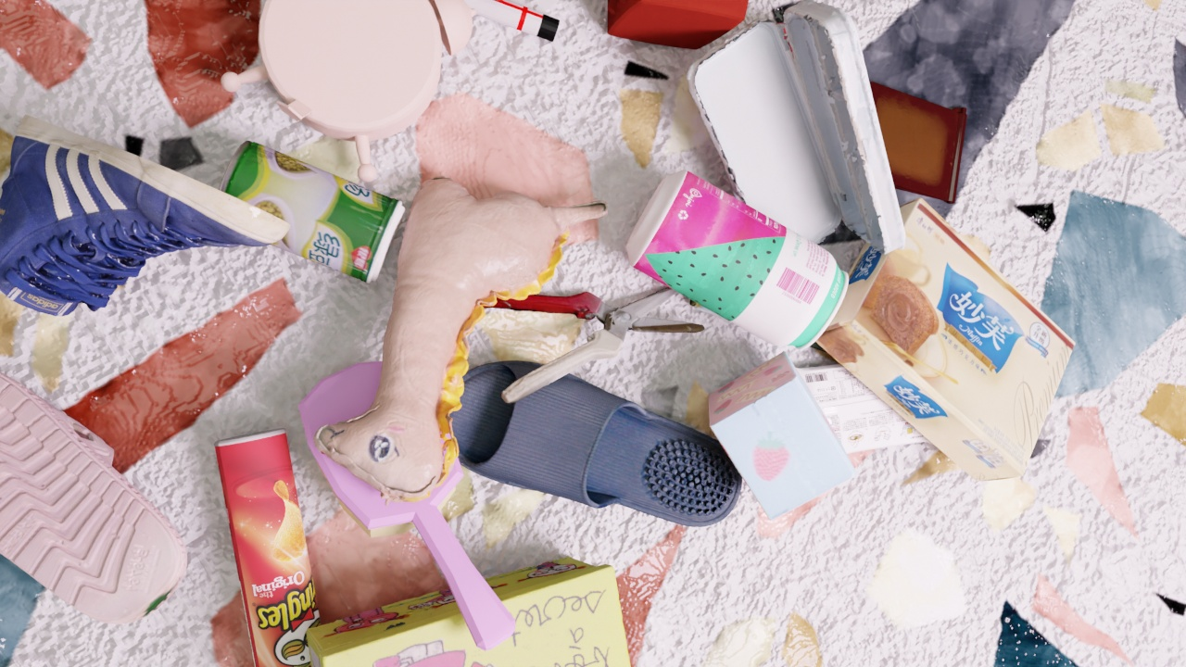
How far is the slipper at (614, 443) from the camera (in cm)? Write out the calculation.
Edges: (460, 406), (739, 491)
True span parallel to the image plane ≈ 23.0 cm
Span in pixels = √((739 − 460)² + (491 − 406)²) = 292 px
Focal length ≈ 850 px
Depth = focal length × true span / span in pixels = 850 × 23.0 / 292 = 67.0 cm
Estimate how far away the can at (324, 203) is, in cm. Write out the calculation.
Edges: (225, 178), (390, 244)
True span parallel to the image plane ≈ 13.2 cm
Span in pixels = √((390 − 225)² + (244 − 178)²) = 178 px
Depth = focal length × true span / span in pixels = 850 × 13.2 / 178 = 63.0 cm
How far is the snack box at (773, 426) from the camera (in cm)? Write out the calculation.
Edges: (742, 375), (815, 499)
True span parallel to the image plane ≈ 11.6 cm
Span in pixels = √((815 − 742)² + (499 − 375)²) = 144 px
Depth = focal length × true span / span in pixels = 850 × 11.6 / 144 = 68.5 cm
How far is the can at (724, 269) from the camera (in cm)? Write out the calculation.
Edges: (643, 209), (832, 318)
True span parallel to the image plane ≈ 17.6 cm
Span in pixels = √((832 − 643)² + (318 − 209)²) = 218 px
Depth = focal length × true span / span in pixels = 850 × 17.6 / 218 = 68.6 cm
